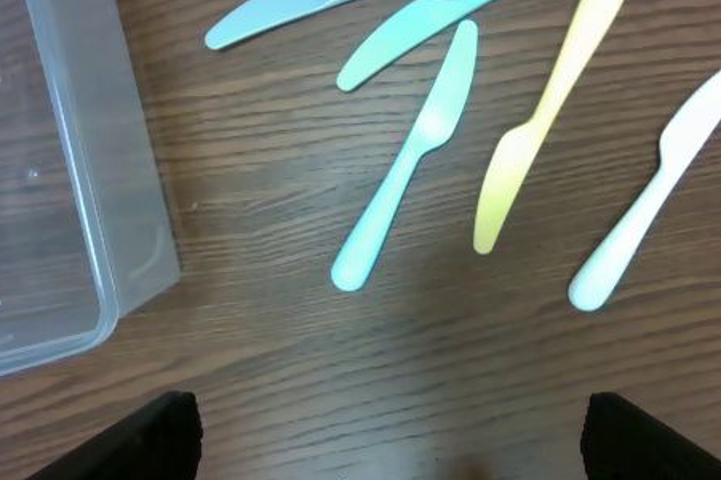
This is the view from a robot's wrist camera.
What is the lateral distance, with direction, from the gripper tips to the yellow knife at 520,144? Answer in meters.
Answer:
0.078 meters right
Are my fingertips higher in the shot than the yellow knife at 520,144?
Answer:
nope
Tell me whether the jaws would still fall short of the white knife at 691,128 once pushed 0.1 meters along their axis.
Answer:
yep
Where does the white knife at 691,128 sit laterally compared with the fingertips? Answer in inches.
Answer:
6.9 inches right
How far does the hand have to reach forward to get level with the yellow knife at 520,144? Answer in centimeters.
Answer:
approximately 22.1 centimeters
